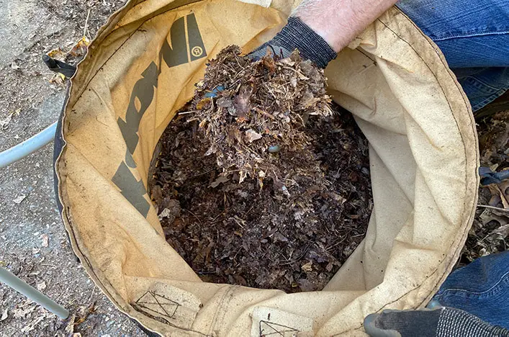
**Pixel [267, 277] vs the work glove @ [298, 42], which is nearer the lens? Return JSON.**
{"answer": "work glove @ [298, 42]"}

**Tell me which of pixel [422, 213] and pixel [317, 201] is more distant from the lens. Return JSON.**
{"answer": "pixel [317, 201]"}

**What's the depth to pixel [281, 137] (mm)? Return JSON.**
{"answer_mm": 683}

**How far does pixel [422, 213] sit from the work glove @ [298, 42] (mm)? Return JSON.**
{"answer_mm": 262}

